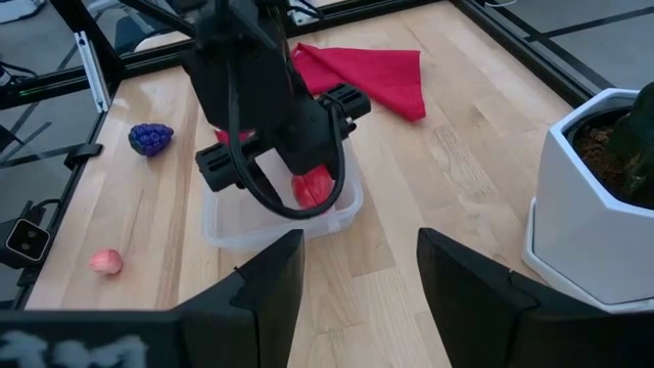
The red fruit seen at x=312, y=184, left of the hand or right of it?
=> Left.
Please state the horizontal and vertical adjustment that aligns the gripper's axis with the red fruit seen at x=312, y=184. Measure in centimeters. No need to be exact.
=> 3 cm to the left; 7 cm down.
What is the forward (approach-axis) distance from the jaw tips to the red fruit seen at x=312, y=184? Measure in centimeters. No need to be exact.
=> 25 cm.
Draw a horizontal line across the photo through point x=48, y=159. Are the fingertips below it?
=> Yes.
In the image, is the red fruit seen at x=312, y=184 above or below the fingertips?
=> Above.
